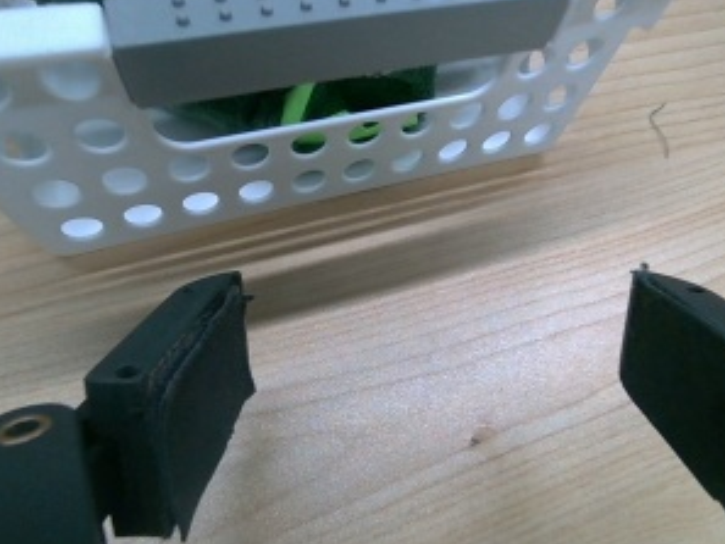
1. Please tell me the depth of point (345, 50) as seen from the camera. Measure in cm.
Roughly 9.1 cm.
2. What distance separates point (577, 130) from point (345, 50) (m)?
Somewhere around 0.121 m.
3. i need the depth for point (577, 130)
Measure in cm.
18.3 cm.
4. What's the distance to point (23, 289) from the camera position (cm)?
Looks like 14.1 cm.
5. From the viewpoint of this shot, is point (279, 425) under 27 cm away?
yes
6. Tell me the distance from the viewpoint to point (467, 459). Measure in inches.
Roughly 5.0 in from the viewpoint.
